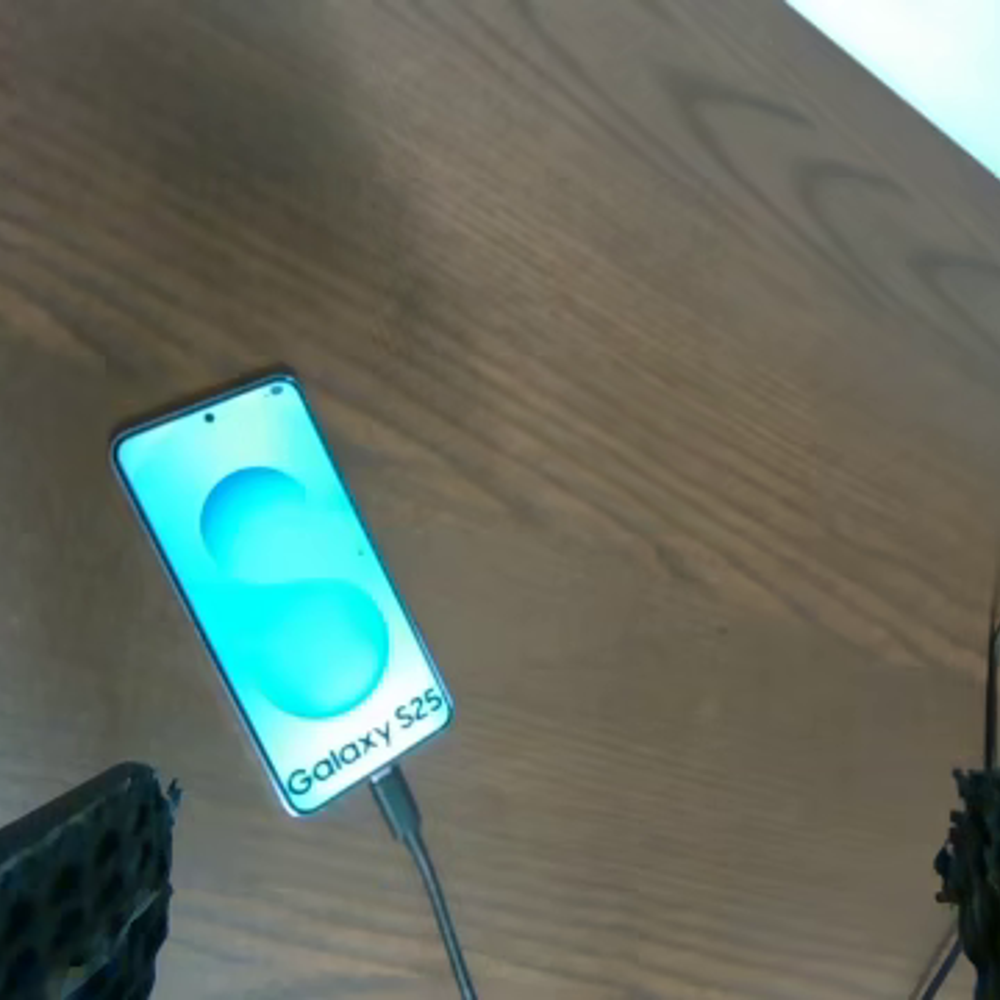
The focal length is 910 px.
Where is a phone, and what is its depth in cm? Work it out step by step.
Position in the image: (226, 468)
Endpoints: (196, 404), (379, 769)
Size in the image = √((379 − 196)² + (769 − 404)²) = 408 px
Physical size ≈ 14.5 cm
Depth = focal length × physical size / size in the image = 910 × 14.5 / 408 = 32.3 cm
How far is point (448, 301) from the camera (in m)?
0.380
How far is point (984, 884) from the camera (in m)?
0.088
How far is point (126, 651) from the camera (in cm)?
29.8
